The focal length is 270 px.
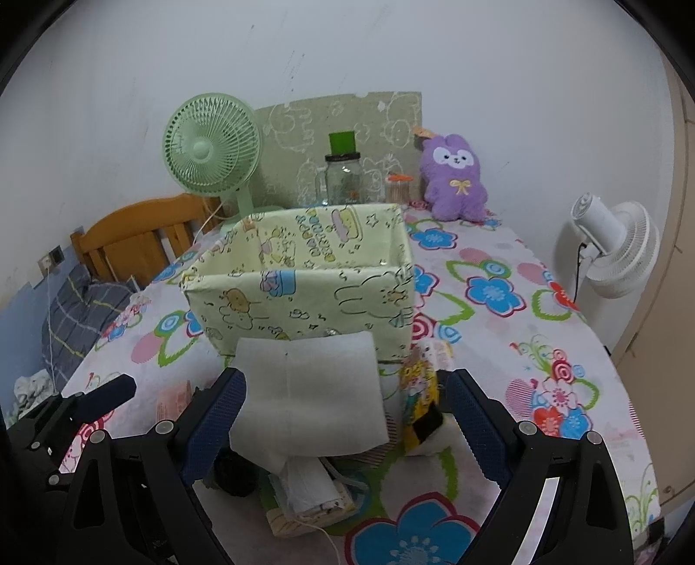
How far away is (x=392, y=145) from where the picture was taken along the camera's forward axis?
0.558m

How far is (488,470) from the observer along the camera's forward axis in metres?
0.066

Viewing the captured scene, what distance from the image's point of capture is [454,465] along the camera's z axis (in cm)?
14.9

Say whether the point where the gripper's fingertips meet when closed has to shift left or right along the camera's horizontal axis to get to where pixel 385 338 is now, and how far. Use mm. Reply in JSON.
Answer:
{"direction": "right", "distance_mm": 31}

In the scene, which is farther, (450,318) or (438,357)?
(450,318)

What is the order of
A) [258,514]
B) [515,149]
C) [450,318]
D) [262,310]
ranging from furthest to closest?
[515,149] → [450,318] → [262,310] → [258,514]

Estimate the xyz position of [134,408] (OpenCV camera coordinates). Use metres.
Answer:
(-0.226, 0.118, 0.201)

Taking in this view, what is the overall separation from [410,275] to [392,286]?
1.4 centimetres

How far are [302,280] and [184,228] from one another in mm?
729

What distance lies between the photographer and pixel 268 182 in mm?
642

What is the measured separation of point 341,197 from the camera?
508 millimetres

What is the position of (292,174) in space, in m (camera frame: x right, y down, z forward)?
(-0.135, -0.316, 0.626)

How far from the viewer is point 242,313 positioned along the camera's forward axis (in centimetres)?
20.9

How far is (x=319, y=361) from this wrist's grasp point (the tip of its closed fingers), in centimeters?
2.5

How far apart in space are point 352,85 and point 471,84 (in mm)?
287

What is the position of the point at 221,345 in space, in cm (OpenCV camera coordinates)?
(-12.2, 4.7, 24.1)

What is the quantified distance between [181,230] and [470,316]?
2.685ft

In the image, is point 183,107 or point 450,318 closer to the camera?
point 450,318

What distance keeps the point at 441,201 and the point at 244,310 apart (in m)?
0.438

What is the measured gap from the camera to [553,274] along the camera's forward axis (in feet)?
2.234

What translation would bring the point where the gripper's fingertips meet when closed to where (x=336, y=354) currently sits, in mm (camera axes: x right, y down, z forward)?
(-6, -4, 23)

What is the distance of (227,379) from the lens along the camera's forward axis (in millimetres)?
98

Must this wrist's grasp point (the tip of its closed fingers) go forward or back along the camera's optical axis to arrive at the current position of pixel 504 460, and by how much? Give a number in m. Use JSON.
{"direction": "back", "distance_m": 0.071}

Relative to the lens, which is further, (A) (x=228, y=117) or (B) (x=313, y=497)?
(A) (x=228, y=117)

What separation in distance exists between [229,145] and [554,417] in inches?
22.92

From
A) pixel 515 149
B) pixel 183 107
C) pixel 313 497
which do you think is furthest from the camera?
pixel 515 149

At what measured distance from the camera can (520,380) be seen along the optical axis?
193 mm
